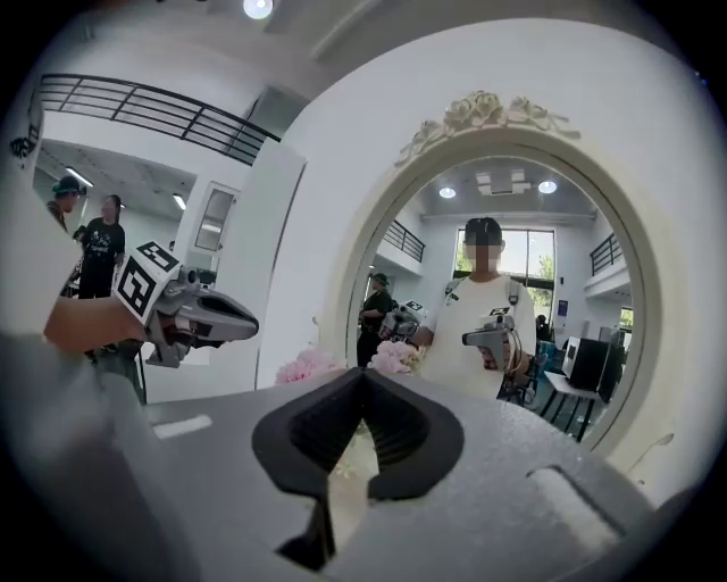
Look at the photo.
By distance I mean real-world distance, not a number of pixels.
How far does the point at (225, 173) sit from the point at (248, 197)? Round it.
99 in

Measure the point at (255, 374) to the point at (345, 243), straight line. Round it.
35 in

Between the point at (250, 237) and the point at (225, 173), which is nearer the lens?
the point at (250, 237)

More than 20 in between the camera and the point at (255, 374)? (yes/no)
yes

